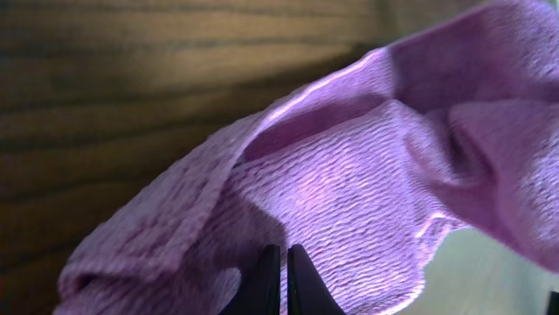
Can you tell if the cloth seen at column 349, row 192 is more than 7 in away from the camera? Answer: No
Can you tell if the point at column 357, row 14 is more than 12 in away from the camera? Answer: No
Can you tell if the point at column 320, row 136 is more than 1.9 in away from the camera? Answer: Yes
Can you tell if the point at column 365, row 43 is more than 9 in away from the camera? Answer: No
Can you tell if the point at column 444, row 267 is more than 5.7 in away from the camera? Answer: Yes
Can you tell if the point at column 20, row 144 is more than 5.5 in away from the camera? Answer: No
